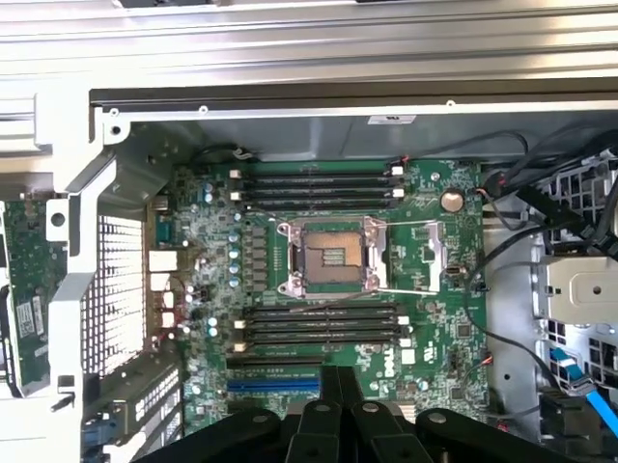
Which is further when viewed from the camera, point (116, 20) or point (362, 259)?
point (116, 20)

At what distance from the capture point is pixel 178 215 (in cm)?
36.0

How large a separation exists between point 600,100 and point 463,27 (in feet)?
0.701

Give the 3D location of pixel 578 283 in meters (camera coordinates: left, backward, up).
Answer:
(-0.196, -0.272, -0.034)

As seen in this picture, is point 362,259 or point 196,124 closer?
point 196,124

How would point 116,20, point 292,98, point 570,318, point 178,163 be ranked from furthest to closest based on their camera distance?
point 116,20 → point 178,163 → point 570,318 → point 292,98

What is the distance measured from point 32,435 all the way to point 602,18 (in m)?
0.693

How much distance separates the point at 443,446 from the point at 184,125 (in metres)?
0.236

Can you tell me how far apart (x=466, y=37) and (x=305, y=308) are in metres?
0.311

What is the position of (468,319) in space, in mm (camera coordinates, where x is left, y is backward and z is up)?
(-151, -357, -79)

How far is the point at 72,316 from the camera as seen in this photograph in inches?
8.11

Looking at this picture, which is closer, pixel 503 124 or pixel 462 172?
pixel 503 124

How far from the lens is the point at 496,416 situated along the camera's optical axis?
0.350m

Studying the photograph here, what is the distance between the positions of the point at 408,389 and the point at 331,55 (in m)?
0.332

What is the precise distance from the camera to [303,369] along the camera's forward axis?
355mm

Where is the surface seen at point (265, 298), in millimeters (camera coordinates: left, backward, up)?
(41, -358, -59)

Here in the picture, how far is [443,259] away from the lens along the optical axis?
30.2 cm

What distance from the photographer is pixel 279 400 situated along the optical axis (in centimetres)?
35.4

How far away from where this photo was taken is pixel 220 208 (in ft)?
1.183

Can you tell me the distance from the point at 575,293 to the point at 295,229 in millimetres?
227

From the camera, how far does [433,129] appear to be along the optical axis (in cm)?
27.3

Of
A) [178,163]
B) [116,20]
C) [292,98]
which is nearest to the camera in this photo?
[292,98]

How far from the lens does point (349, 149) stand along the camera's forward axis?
0.328 m
